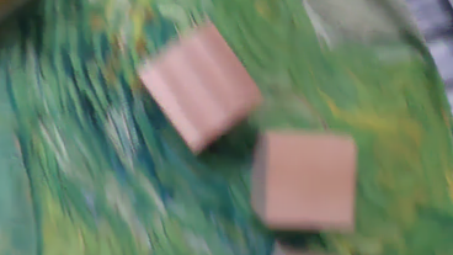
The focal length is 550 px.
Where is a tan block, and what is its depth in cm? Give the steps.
Pixel: (201, 85)
Endpoints: (171, 44), (231, 127)
Apparent span = √((231 - 171)² + (127 - 44)²) = 102 px
Real span ≈ 6.4 cm
Distance = focal length · real span / apparent span = 550 · 6.4 / 102 = 34.5 cm
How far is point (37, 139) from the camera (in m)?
0.383
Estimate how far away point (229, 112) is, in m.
0.350
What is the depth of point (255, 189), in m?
0.395
